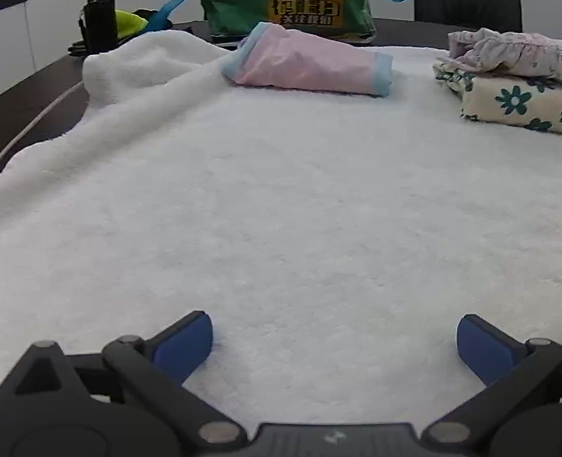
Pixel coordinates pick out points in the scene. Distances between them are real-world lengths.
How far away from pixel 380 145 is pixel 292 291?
0.506ft

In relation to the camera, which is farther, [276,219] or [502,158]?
[502,158]

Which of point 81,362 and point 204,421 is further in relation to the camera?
point 81,362

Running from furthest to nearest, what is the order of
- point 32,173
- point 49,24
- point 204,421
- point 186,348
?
1. point 49,24
2. point 32,173
3. point 186,348
4. point 204,421

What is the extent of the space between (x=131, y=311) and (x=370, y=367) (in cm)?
10.7

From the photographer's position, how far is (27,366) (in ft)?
0.248

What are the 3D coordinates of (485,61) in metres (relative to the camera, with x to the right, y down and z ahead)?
(0.174, -0.147, 0.285)

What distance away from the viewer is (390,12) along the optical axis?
210.6 cm

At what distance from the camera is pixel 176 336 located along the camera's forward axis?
0.389 feet

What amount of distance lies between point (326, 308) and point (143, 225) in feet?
0.389

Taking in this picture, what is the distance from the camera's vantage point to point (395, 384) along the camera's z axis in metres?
0.133

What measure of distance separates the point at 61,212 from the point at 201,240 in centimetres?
11.1

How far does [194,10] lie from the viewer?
214.2cm

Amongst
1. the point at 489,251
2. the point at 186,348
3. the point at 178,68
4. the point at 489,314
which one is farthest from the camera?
the point at 178,68

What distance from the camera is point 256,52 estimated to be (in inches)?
15.34

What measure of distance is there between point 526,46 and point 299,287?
0.951 feet

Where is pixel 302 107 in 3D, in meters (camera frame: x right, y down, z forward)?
(0.017, -0.110, 0.345)

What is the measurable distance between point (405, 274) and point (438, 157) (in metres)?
0.125

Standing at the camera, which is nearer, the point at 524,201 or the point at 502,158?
the point at 524,201

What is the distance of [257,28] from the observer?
408mm

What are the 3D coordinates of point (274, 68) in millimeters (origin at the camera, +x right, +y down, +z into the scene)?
(-10, -162, 377)

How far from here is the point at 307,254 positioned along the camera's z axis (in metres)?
0.192

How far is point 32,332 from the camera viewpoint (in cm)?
15.7
